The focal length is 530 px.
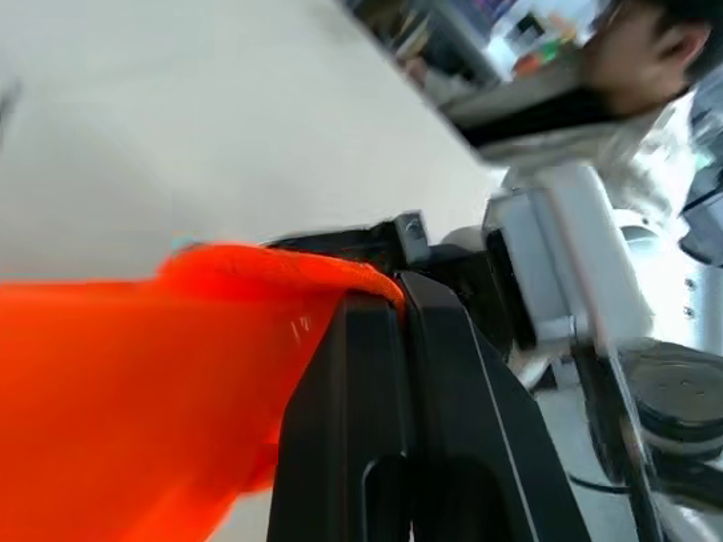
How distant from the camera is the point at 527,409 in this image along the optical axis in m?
0.066

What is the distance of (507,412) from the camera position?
0.065 m

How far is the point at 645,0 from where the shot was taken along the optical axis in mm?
820

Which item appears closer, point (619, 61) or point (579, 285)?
point (579, 285)

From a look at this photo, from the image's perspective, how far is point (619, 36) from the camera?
2.784 ft

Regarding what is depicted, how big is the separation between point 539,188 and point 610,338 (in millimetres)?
46

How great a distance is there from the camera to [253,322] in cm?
11.2

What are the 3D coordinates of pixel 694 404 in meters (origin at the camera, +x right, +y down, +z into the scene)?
(0.157, 0.063, 0.255)

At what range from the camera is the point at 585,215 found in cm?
14.5

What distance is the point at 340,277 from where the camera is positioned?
3.67 inches

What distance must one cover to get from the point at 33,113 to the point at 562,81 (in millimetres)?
875

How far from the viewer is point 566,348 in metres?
0.147

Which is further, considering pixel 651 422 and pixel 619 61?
pixel 619 61

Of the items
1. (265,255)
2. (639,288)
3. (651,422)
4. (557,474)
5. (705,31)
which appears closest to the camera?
(557,474)

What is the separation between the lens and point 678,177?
0.833 meters

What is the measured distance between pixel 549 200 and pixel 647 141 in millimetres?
832

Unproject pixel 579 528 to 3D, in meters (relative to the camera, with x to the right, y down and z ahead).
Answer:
(0.023, 0.027, 0.056)

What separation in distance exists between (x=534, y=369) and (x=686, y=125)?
2.912 ft

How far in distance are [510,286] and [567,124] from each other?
862 millimetres

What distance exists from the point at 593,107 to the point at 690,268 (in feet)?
2.554

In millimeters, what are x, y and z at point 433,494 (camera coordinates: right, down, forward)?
(8, 26, 62)

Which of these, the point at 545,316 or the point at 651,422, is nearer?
the point at 545,316

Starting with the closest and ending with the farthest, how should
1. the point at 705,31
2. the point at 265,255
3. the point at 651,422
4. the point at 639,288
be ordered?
the point at 265,255, the point at 639,288, the point at 651,422, the point at 705,31
